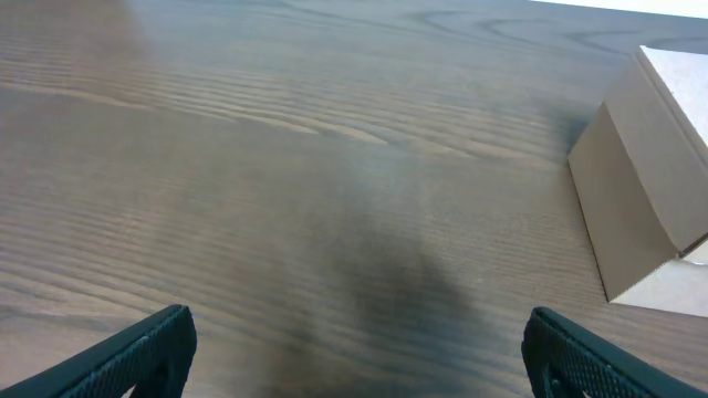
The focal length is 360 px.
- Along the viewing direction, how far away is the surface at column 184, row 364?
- around 3.8 inches
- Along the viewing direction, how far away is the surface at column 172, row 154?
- around 11.7 inches
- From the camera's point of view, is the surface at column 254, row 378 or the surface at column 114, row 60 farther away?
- the surface at column 114, row 60
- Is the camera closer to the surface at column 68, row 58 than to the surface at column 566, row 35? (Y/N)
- Y
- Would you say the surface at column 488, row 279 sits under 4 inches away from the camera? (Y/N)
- N
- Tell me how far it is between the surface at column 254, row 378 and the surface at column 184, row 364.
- around 4.4 inches
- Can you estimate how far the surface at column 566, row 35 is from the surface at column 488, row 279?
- around 15.0 inches
